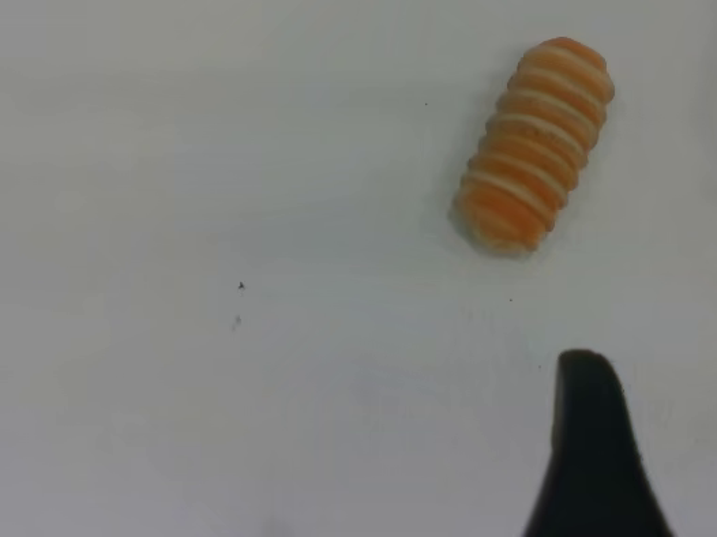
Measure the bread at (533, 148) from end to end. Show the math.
True size ≈ 14.6 cm
Endpoints: (486, 249), (583, 45)
Size in pixels = √((583 - 486)² + (249 - 45)²) = 226 px
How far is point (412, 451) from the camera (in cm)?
44.1
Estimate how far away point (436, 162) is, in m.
0.52
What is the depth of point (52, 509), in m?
0.42
